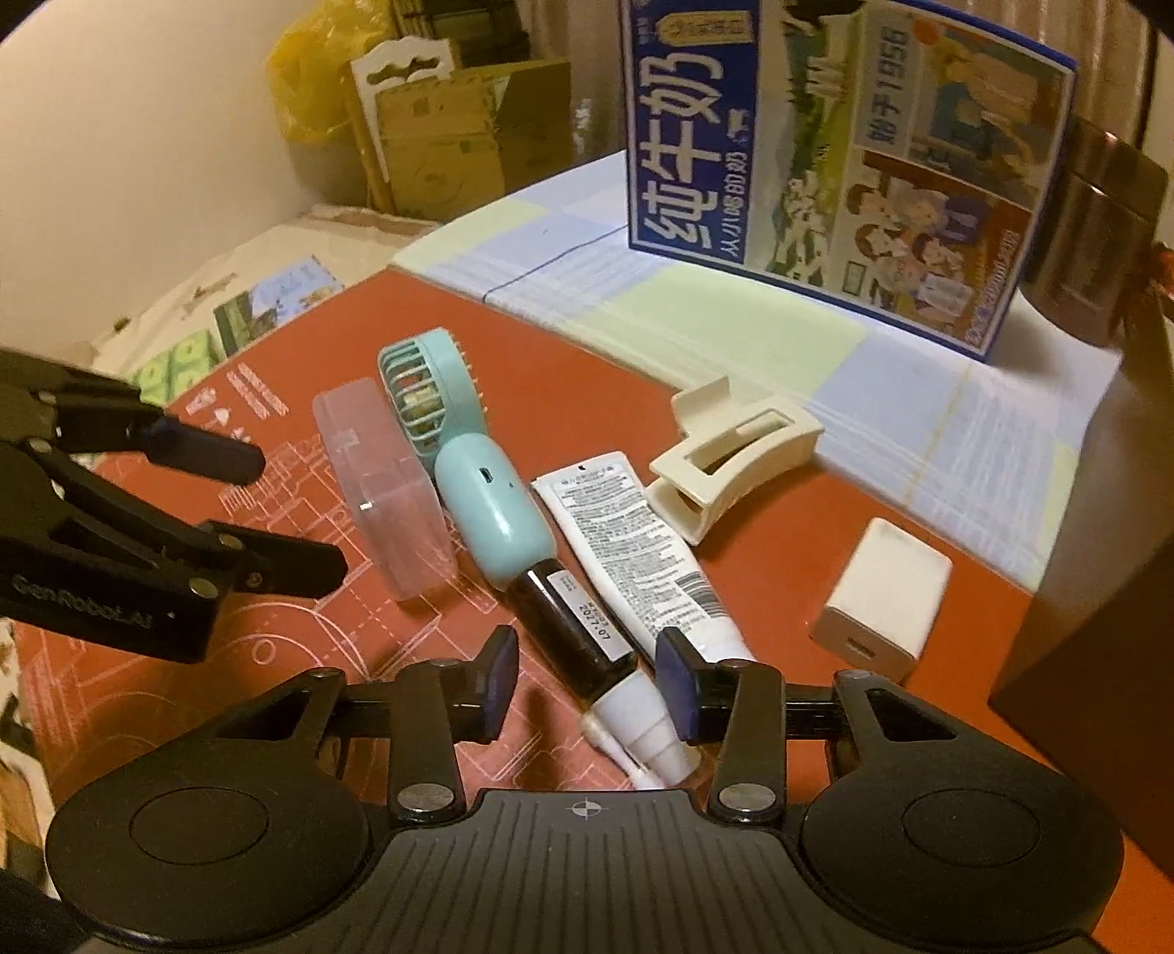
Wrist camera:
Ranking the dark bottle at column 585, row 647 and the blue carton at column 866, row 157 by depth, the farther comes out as the blue carton.
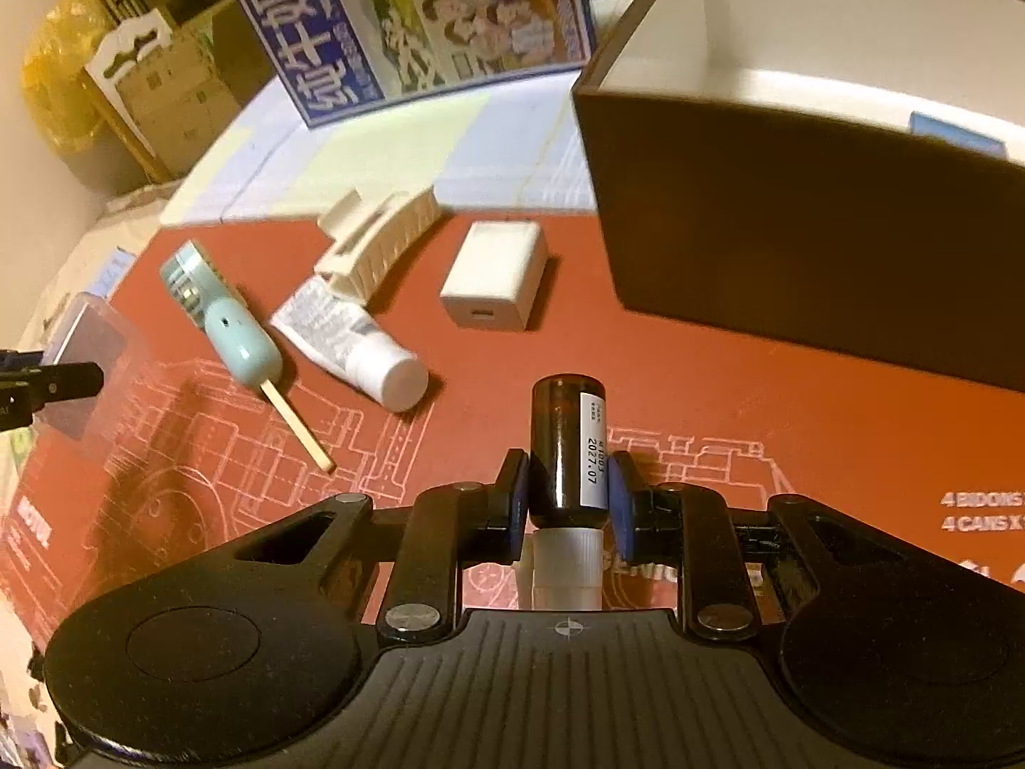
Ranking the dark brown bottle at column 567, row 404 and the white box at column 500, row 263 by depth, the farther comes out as the white box.
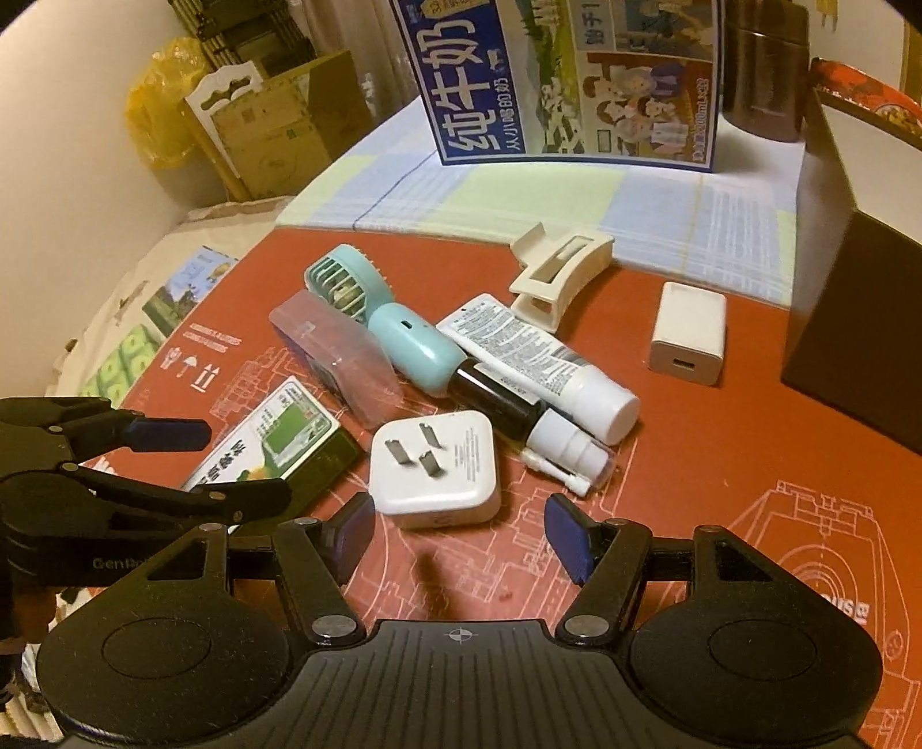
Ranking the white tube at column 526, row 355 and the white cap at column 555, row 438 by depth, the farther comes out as the white tube.
